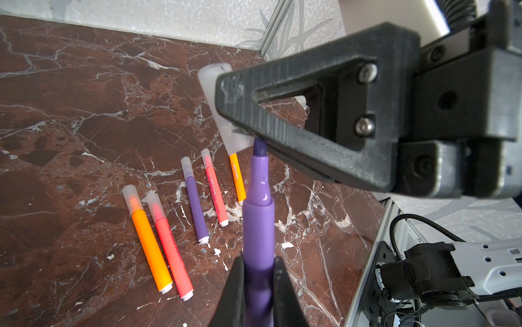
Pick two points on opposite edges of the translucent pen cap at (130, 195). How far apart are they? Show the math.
True size ≈ 3.6 cm
Endpoints: (127, 185), (136, 210)
Size in the image = √((136 − 127)² + (210 − 185)²) = 27 px
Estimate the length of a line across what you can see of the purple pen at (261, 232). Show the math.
True size ≈ 1.3 cm
Endpoints: (243, 232), (274, 232)
Size in the image = 274 − 243 = 31 px
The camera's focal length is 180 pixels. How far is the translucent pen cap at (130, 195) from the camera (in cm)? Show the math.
Depth = focal length × true size ÷ size in the image = 180 × 3.6 ÷ 27 = 24.0 cm
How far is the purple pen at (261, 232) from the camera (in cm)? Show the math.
Depth = focal length × true size ÷ size in the image = 180 × 1.3 ÷ 31 = 7.5 cm
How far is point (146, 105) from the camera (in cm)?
34.2
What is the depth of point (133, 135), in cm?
30.2
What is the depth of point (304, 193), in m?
0.433
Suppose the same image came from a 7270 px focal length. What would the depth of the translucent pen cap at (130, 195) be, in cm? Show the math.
Depth = focal length × true size ÷ size in the image = 7270 × 3.6 ÷ 27 = 969.3 cm
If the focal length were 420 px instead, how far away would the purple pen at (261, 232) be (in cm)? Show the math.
Depth = focal length × true size ÷ size in the image = 420 × 1.3 ÷ 31 = 17.6 cm
